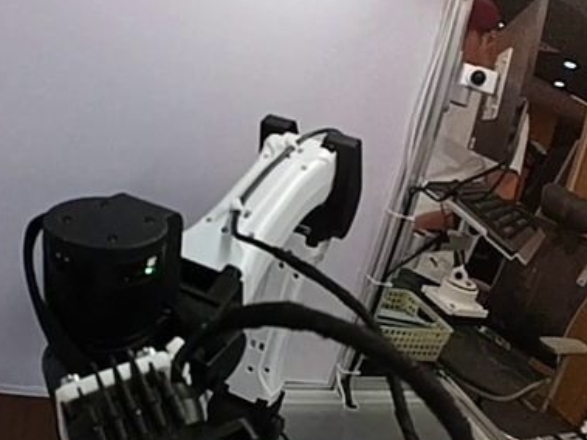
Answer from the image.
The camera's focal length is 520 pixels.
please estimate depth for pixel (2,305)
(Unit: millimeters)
656 millimeters

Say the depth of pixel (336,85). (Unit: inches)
28.8 inches

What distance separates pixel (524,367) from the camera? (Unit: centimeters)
189.8 centimeters

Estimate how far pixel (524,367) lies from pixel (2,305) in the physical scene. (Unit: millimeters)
1891 millimeters

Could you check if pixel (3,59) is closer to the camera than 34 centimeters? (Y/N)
N

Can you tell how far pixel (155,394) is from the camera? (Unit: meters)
0.122 meters

